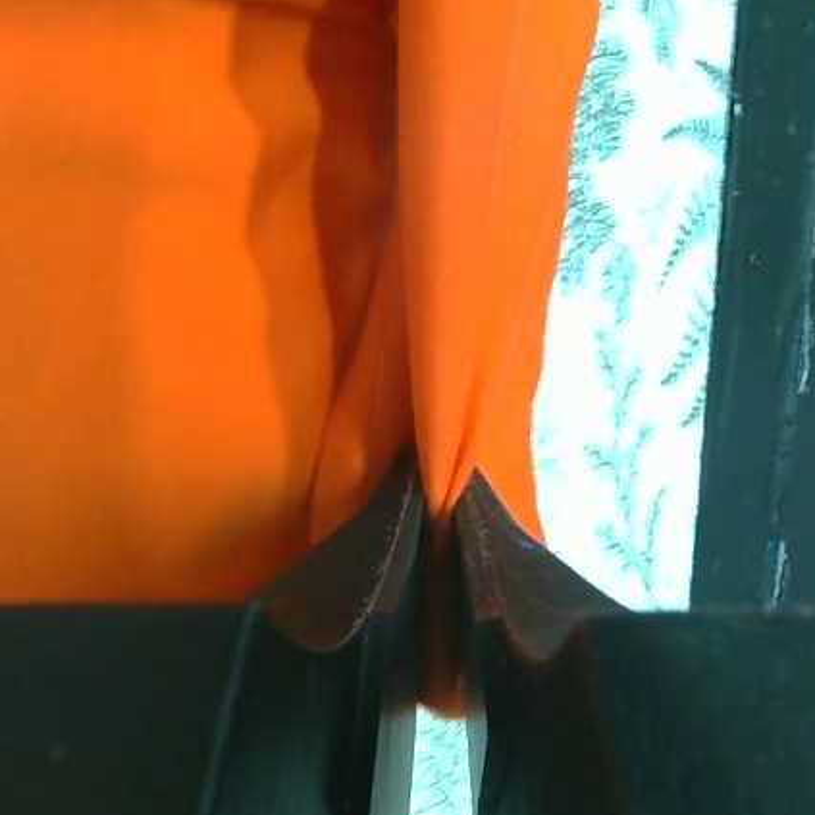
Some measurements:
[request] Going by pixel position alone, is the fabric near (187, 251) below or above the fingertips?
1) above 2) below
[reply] 1) above
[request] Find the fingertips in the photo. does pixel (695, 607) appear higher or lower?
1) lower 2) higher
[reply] 1) lower
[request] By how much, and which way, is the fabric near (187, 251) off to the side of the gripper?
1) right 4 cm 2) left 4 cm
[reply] 2) left 4 cm
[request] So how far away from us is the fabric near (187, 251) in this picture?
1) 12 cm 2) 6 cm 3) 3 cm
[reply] 1) 12 cm
